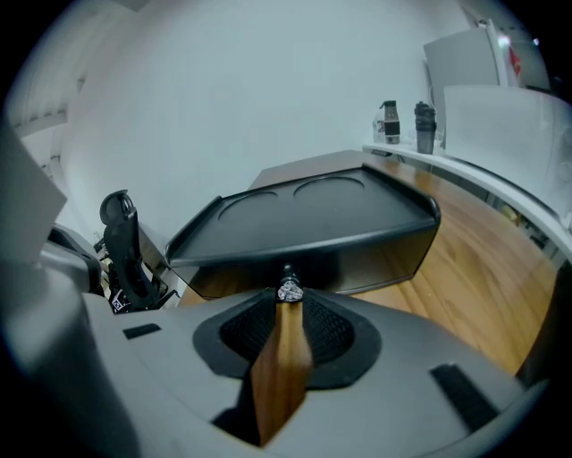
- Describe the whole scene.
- A wide-angle view looks past a grey and black gripper toward a black tray-like object on a wooden surface, with a small shiny faceted piece between the gripper and the tray. A pale wall rises behind it, and a dark chair is off to the left. On the right, a white ledge holds some bottle-like containers.
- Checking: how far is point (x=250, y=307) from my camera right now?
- Roughly 3.1 inches.
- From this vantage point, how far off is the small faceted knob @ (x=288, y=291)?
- Roughly 4.1 inches.
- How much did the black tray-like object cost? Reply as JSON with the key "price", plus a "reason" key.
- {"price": null, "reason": "The price can't be told from the photo."}
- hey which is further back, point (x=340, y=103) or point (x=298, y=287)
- Point (x=340, y=103) is more distant.
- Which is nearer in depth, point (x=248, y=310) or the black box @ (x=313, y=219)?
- It looks like point (x=248, y=310) is nearer.
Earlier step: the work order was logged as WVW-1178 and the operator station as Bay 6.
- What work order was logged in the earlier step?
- WVW-1178
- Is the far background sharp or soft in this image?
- Somewhat soft
